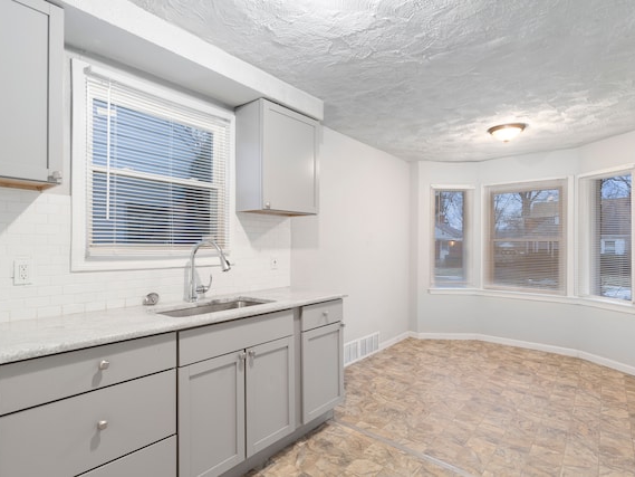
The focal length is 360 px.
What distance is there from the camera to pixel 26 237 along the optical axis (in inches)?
68.6

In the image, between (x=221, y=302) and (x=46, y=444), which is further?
(x=221, y=302)

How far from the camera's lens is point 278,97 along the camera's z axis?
2.65 m

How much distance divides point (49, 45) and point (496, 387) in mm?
4084

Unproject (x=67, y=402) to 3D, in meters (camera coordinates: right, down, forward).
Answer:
(-0.96, 0.63, 1.37)

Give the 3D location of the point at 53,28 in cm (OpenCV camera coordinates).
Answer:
(-118, -93, 158)

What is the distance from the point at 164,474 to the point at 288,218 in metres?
2.06

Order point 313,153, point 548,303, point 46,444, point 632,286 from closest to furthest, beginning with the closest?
point 46,444, point 313,153, point 632,286, point 548,303

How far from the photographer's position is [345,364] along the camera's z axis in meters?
3.90

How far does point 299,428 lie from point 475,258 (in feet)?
12.2

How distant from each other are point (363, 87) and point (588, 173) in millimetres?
3175

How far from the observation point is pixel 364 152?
4294mm

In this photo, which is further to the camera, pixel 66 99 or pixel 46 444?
pixel 66 99

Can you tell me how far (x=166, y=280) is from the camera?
2319 millimetres

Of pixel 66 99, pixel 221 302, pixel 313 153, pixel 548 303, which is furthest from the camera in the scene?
pixel 548 303

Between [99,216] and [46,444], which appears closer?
[46,444]

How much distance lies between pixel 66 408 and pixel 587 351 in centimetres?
508

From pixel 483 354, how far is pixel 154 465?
3933mm

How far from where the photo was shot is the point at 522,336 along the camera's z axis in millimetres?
4794

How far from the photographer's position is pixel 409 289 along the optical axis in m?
5.23

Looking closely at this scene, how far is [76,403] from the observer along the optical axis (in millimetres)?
1389

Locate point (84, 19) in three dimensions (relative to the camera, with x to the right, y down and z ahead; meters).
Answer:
(-1.12, -1.05, 1.70)

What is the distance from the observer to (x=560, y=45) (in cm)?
222
